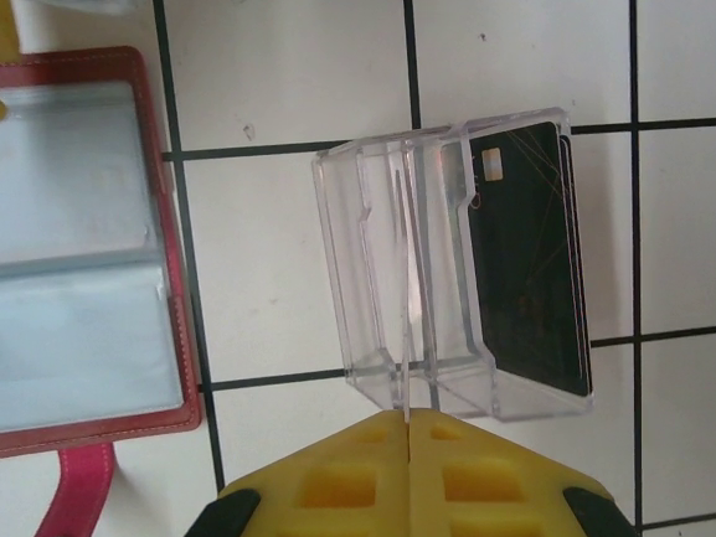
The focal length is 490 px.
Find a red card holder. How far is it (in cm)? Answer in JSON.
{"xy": [83, 412], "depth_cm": 20.1}
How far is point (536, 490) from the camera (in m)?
0.061
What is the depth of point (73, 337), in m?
0.198
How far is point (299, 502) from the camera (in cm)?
6.3
